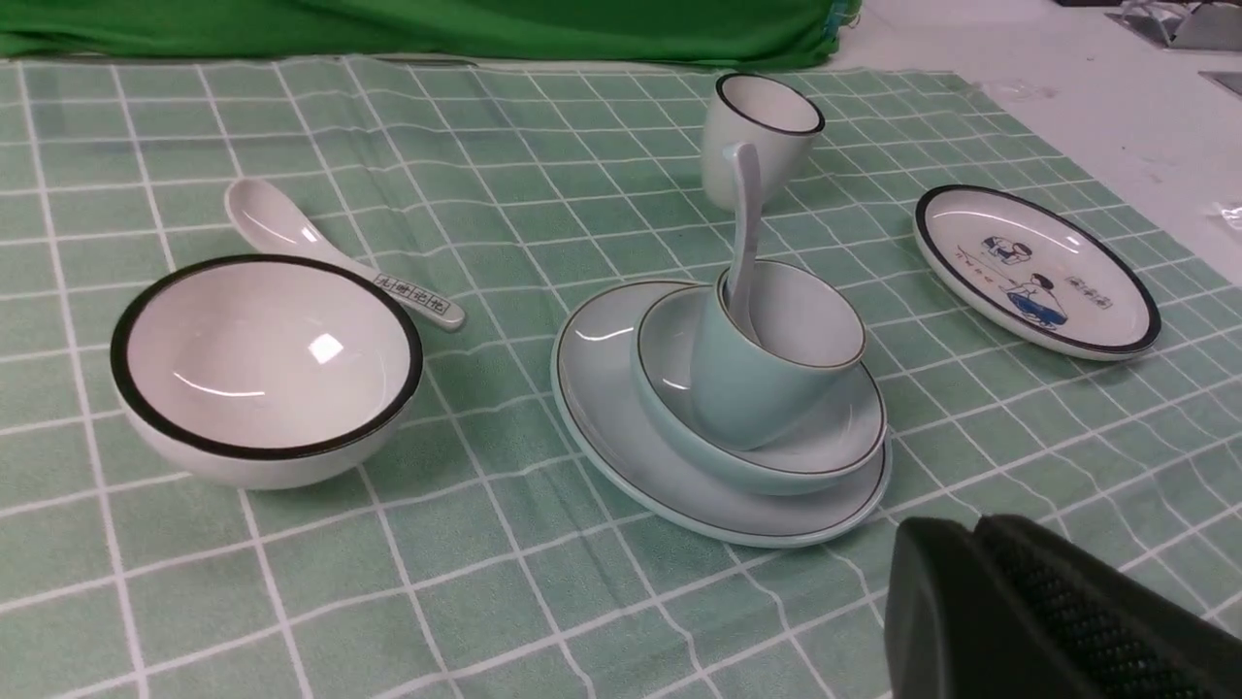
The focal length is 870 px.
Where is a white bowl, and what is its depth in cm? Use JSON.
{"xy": [269, 350], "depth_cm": 37.4}
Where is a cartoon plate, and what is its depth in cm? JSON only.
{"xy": [1029, 268], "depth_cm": 67.8}
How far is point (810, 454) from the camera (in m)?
0.431
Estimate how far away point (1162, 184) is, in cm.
90.2
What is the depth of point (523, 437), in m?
0.417
